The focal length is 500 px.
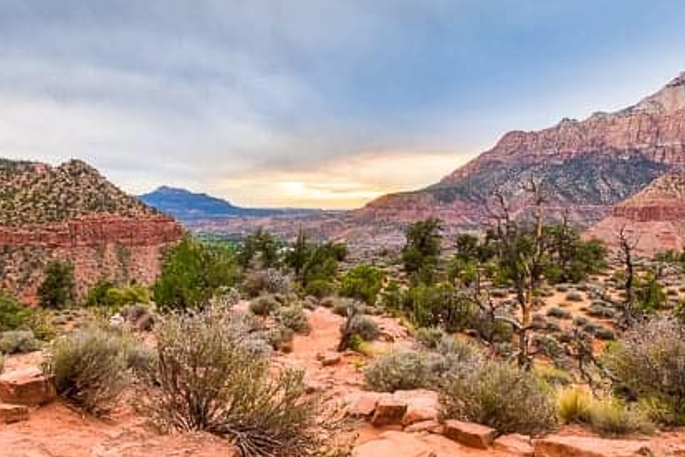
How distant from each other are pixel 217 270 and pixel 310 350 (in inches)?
288

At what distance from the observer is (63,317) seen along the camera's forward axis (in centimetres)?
2354

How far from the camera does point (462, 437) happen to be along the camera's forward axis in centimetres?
599

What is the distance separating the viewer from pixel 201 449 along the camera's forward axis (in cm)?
376

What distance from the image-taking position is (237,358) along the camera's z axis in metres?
4.52

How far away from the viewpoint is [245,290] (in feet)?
82.7

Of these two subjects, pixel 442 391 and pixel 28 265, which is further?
pixel 28 265

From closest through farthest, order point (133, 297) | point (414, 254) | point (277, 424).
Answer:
point (277, 424) → point (133, 297) → point (414, 254)

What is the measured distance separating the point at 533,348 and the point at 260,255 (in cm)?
2267

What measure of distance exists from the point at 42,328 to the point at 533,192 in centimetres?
1689

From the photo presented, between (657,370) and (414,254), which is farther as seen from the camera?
(414,254)

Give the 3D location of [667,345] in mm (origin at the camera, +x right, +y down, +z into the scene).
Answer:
(5540, 2000, 8300)

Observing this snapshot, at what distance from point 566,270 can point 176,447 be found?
36.1 meters

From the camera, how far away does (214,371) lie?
176 inches

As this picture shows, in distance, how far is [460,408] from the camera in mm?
6648

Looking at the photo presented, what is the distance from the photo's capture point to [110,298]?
94.8 ft

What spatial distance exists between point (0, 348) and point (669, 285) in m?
34.3

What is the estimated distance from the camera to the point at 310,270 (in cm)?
3450

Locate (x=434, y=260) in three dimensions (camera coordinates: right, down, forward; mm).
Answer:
(6769, 2436, 36277)

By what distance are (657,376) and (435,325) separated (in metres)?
12.3

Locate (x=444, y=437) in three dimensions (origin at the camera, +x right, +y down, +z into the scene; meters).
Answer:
(1.28, 2.64, 6.16)

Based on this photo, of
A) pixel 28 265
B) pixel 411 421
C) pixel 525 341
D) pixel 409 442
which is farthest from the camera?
pixel 28 265
